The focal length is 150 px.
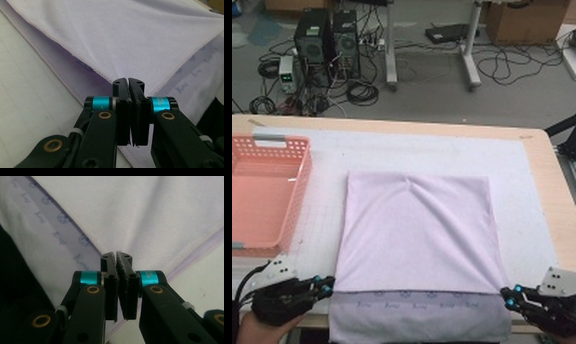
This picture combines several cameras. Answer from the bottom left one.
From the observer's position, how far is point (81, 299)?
6.2 cm

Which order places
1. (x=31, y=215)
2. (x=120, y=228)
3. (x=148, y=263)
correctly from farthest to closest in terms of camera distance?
(x=31, y=215)
(x=120, y=228)
(x=148, y=263)

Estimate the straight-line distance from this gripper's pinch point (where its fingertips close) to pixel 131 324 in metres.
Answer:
0.063

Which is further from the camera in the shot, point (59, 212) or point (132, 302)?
point (59, 212)

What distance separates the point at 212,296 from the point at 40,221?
22.2 centimetres

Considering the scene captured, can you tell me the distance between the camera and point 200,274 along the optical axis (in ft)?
0.558

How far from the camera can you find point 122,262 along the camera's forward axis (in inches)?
3.71

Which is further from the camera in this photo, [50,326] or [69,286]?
[69,286]

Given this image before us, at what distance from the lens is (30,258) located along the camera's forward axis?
190 mm

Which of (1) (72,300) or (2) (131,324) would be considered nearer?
(1) (72,300)

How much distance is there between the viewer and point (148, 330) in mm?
69

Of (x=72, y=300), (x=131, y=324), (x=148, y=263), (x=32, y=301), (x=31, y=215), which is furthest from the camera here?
(x=32, y=301)

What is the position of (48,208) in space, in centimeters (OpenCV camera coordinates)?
(-9.3, -7.5, 21.5)

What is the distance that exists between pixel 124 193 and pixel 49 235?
119 mm

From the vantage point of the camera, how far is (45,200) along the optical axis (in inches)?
8.83

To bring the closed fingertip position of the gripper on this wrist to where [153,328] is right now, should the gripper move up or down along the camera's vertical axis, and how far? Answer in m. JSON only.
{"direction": "down", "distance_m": 0.021}

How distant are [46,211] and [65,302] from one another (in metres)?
0.188

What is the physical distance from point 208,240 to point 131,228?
0.295 ft

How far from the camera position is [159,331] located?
57mm

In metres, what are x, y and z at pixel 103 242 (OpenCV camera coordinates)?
(-0.010, -0.021, 0.180)

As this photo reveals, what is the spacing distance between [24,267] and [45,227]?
7.08 inches

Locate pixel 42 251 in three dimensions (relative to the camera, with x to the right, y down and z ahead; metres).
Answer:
(-0.085, -0.011, 0.181)

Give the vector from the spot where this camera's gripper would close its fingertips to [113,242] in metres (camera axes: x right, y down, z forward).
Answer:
(0.002, -0.026, 0.066)

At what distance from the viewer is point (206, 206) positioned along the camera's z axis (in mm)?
218

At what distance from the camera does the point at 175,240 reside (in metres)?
0.183

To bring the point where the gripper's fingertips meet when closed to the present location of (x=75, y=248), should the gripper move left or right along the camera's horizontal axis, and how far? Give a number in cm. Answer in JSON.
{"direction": "left", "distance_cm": 4.3}

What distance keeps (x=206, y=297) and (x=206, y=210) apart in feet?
0.398
